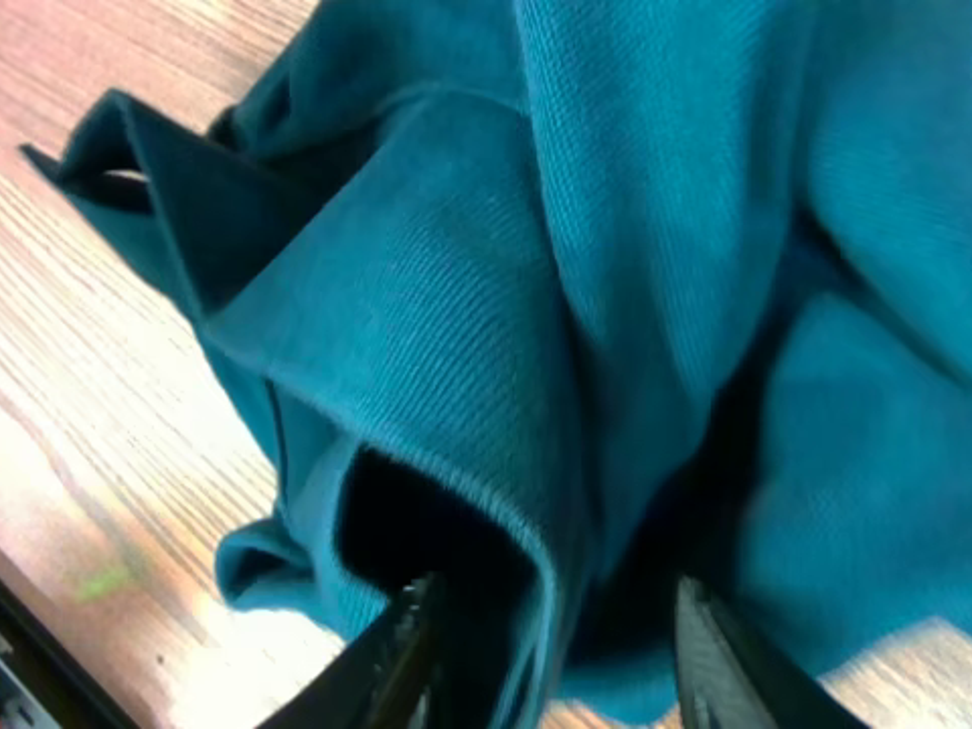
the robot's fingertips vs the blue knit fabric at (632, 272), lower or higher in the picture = lower
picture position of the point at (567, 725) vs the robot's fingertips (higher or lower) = lower
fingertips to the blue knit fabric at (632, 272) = 0.051 m
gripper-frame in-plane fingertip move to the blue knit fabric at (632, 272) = right: 0.009 m, up: 0.041 m
